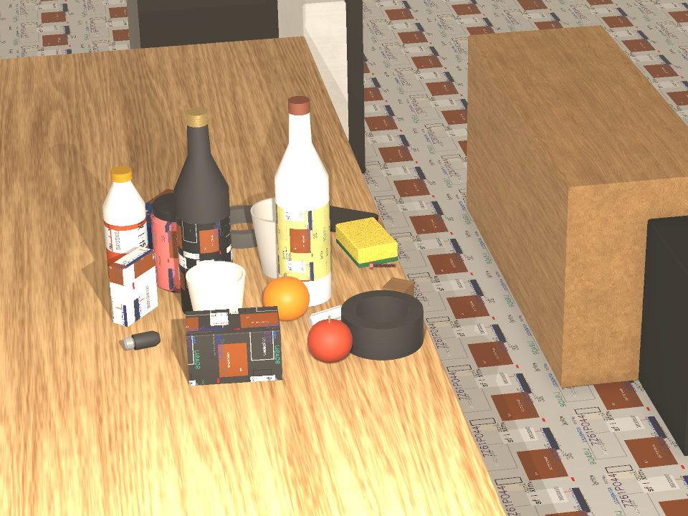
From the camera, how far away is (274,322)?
2.457 meters

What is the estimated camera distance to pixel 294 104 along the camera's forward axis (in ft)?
8.329

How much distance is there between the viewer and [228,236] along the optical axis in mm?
2589

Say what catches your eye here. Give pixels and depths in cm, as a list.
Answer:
- sponge (366, 242): 276.2 cm
- plug (142, 340): 254.0 cm

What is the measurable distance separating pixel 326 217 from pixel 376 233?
19.2 centimetres

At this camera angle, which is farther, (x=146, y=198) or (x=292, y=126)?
(x=146, y=198)

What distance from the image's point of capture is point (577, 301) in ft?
12.276

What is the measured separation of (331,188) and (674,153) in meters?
1.025

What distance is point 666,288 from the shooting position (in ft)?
11.830

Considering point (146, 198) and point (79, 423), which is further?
point (146, 198)

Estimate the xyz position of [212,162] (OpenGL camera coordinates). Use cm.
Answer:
(-18.0, 13.1, -254.7)

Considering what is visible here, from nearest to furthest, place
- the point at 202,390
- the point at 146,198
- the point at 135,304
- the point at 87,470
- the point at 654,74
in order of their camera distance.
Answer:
the point at 87,470 < the point at 202,390 < the point at 135,304 < the point at 146,198 < the point at 654,74

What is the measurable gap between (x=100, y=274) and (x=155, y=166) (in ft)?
1.292

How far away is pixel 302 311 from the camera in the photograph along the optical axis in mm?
2596

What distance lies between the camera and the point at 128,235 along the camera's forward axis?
265.9 cm

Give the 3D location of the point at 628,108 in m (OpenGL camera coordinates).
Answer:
(0.607, 0.319, -3.979)

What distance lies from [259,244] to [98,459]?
1.710 ft

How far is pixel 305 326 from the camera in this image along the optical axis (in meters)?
2.600
